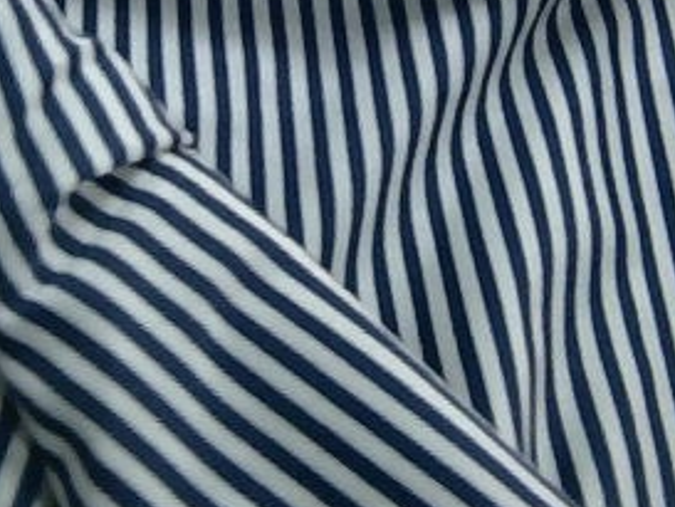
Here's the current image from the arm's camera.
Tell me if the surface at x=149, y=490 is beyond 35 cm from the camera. No
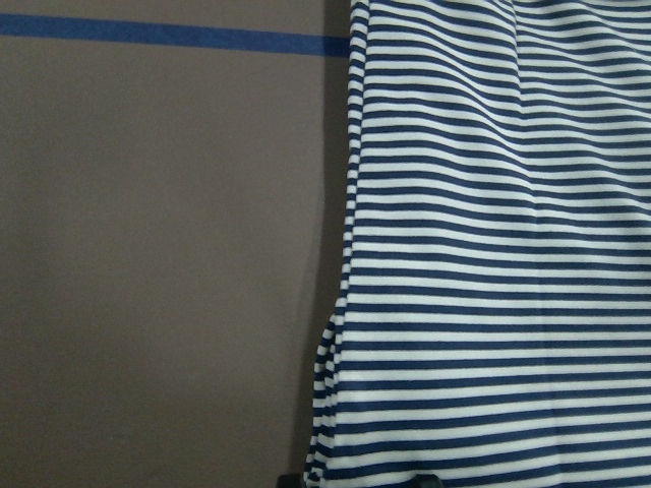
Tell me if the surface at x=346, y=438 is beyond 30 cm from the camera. No
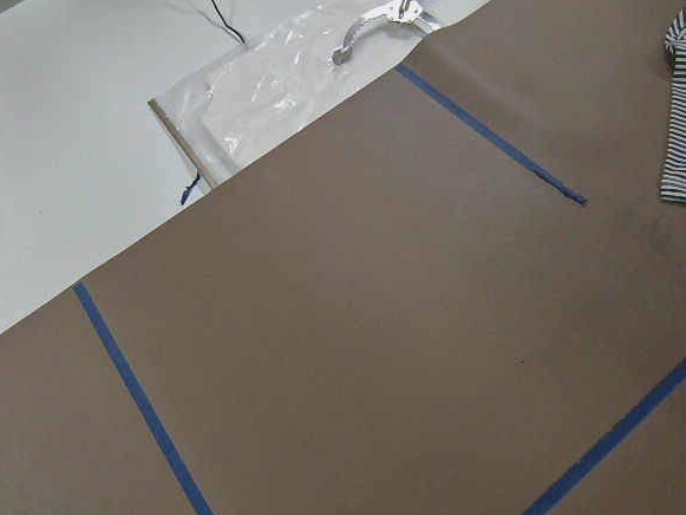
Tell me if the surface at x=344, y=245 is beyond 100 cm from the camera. No
